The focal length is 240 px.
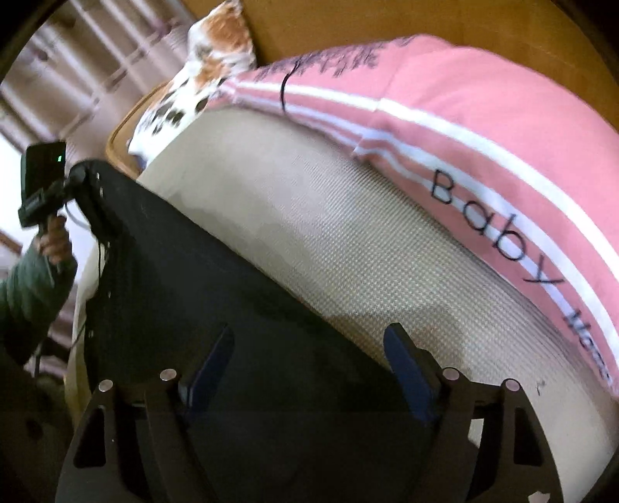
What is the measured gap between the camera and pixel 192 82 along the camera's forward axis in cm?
52.0

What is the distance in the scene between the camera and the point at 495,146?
79mm

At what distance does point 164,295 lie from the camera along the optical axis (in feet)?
0.747

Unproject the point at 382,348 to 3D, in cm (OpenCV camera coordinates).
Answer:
(4.7, 5.5, 14.0)

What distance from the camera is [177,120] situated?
50.2cm

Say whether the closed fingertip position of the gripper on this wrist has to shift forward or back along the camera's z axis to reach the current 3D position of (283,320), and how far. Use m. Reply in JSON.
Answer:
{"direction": "forward", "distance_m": 0.041}

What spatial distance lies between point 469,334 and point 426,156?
11.2cm

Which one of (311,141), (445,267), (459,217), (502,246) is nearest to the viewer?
(502,246)

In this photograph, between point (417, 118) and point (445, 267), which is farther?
point (445, 267)

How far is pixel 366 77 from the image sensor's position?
0.423ft

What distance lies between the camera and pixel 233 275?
204mm

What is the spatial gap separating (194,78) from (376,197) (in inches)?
29.49

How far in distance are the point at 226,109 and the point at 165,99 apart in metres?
0.413

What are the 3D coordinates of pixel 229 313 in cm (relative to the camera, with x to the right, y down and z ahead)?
(-6.6, 4.4, 19.0)

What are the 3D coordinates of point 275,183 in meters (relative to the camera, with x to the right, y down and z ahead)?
(-0.034, -0.081, 0.235)

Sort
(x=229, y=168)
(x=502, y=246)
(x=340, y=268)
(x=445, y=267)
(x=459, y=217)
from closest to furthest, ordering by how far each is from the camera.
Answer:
(x=502, y=246), (x=459, y=217), (x=445, y=267), (x=340, y=268), (x=229, y=168)

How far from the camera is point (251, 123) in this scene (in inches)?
12.43

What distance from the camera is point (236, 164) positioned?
281mm

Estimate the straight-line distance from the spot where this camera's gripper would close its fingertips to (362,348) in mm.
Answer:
42

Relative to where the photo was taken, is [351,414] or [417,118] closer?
[417,118]

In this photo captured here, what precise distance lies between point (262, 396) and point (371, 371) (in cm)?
8.1

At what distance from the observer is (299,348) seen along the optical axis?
157mm

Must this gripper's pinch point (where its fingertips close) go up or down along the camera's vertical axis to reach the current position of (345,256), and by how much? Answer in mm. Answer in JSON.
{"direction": "up", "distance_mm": 41}

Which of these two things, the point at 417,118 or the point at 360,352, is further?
the point at 360,352

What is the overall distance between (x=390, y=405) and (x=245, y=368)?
107mm

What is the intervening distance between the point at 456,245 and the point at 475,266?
2.0cm

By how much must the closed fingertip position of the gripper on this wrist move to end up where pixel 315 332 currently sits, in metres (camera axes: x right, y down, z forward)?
(0.004, 0.011, 0.029)
